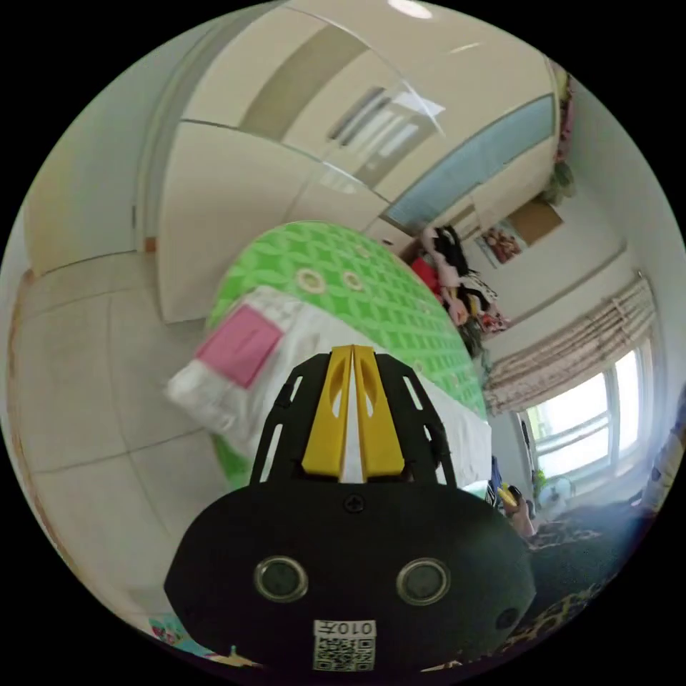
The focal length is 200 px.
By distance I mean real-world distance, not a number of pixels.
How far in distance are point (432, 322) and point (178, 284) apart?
1.208m

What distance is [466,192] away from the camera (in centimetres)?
100.1

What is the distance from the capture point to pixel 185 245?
57.8 cm

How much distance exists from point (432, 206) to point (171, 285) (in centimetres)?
160.3

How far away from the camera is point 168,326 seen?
941mm

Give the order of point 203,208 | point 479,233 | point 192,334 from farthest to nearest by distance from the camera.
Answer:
1. point 479,233
2. point 192,334
3. point 203,208

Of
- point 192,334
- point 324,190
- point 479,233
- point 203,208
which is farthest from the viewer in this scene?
point 479,233

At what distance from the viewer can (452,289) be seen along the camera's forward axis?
1845 mm

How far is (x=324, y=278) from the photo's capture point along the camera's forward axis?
0.460m

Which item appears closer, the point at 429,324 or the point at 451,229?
the point at 429,324

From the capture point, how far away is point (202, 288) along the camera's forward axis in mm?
856

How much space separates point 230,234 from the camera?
670mm

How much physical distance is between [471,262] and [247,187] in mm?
2665

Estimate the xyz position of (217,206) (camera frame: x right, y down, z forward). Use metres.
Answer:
(-0.458, -0.511, 0.520)

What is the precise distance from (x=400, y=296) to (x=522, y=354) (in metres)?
2.116

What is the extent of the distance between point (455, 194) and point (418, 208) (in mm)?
327

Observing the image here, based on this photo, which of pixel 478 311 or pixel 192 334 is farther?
pixel 478 311

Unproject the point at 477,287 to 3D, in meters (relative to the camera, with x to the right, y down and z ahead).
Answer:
(1.368, -0.643, 1.757)

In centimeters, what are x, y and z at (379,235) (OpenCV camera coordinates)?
(22.6, -75.4, 119.1)

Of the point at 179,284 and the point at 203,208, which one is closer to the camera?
the point at 203,208

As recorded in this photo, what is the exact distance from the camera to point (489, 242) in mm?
1938

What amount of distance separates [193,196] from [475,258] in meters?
2.869

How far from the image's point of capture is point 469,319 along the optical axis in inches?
77.25
